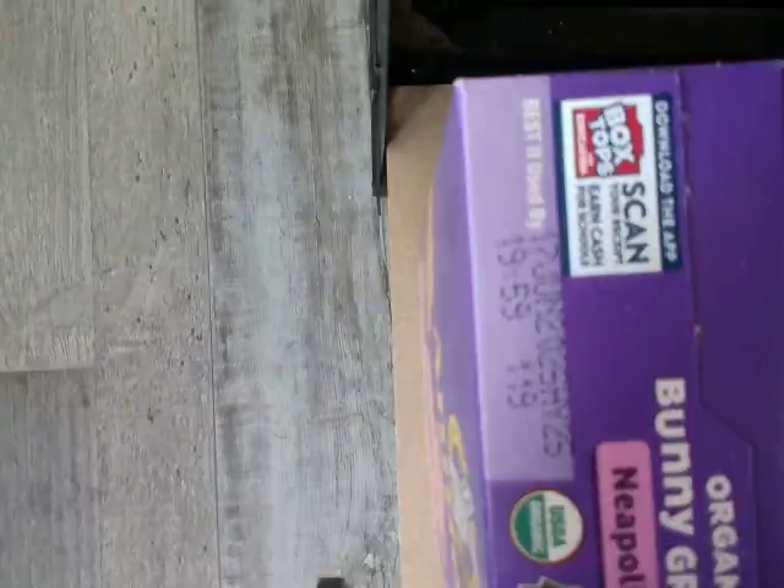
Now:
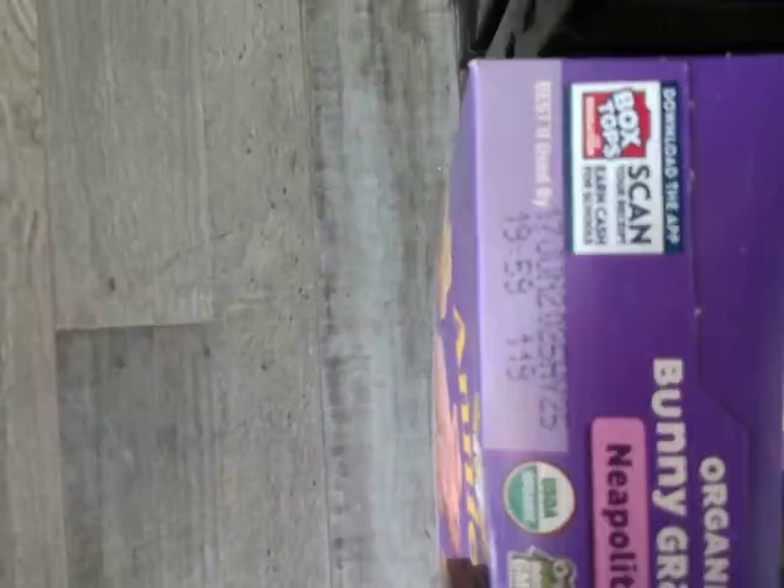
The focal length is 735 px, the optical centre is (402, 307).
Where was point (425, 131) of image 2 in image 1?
[334, 156]
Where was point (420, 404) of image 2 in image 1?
[327, 458]
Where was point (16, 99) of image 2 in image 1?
out of view
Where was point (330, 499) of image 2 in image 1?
[222, 566]
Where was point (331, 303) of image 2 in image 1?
[227, 344]
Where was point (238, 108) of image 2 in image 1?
[126, 131]
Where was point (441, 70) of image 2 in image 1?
[351, 90]
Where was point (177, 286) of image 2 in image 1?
[54, 326]
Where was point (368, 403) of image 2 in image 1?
[267, 457]
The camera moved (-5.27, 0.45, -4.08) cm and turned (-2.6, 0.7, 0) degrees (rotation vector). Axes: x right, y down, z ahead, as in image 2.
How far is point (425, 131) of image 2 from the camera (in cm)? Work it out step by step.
In image 1: (334, 156)
Lens distortion: small
Corrected for the turn = (334, 156) rotated by (2.6, -0.7, 0) degrees = (324, 121)
Parallax in x = 324 - 425 = -101 px
Pixels from centre = 324 - 402 = -78 px
Depth = (focal length * move right - pixels from centre * move ahead) / parallax = (735 * (-5.27) - (-78) * (-4.08)) / (-101) = (-3873.45 - 318.24) / (-101) = -4191.69 / (-101) = 41.5 cm
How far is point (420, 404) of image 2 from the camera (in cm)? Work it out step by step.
In image 1: (327, 458)
Lens distortion: small
Corrected for the turn = (327, 458) rotated by (2.6, -0.7, 0) degrees = (319, 424)
Parallax in x = 319 - 420 = -101 px
Pixels from centre = 319 - 402 = -83 px
Depth = (focal length * move right - pixels from centre * move ahead) / parallax = (735 * (-5.27) - (-83) * (-4.08)) / (-101) = (-3873.45 - 338.64) / (-101) = -4212.09 / (-101) = 41.7 cm
